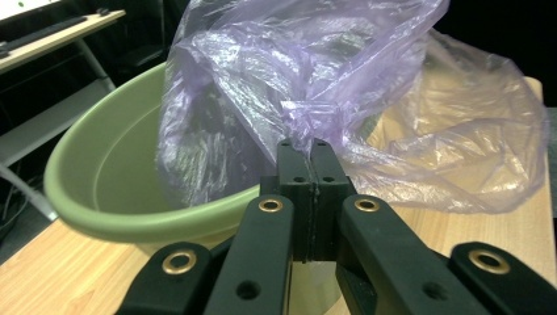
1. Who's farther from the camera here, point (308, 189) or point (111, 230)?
Point (111, 230).
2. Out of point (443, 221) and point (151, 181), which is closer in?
Point (151, 181).
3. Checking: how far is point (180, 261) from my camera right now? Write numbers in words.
Sixty-one millimetres.
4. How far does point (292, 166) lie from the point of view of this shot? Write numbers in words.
Ninety-four millimetres.
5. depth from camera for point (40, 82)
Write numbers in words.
One thousand six hundred ninety-four millimetres.
